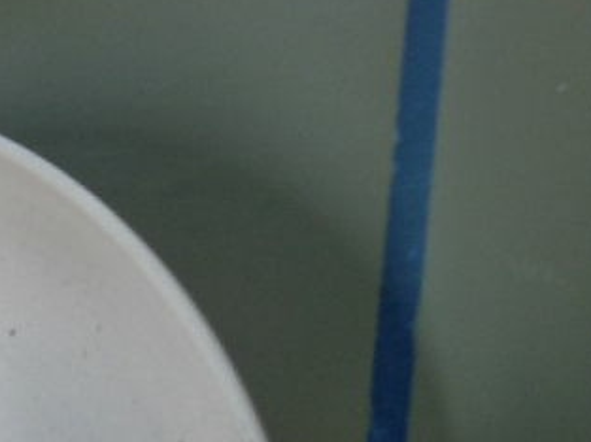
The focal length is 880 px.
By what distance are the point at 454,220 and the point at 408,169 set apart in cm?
1.7

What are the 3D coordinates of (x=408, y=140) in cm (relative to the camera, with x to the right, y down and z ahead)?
(2.7, -1.9, 22.0)

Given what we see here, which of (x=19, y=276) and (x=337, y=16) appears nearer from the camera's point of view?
(x=19, y=276)

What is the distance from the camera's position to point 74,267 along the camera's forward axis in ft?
0.563

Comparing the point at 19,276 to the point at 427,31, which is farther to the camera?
the point at 427,31

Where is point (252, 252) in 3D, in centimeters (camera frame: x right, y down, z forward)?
(-1.1, 0.8, 22.3)

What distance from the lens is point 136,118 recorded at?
0.231m

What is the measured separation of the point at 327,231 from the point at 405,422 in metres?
0.051

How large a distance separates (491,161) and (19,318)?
0.116 meters

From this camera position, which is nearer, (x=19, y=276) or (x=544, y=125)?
(x=19, y=276)

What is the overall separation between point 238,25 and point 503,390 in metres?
0.112

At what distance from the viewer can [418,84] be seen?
0.725ft

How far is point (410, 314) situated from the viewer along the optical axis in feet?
0.709

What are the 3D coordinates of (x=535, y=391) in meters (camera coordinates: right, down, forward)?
(0.057, 0.041, 0.210)

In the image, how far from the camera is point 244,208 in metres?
0.225

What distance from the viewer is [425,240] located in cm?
21.7

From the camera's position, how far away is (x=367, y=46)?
224 mm

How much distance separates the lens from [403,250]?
218mm

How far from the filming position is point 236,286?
22.3 centimetres

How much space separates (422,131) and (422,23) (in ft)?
0.086

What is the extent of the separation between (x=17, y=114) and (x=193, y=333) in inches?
4.29
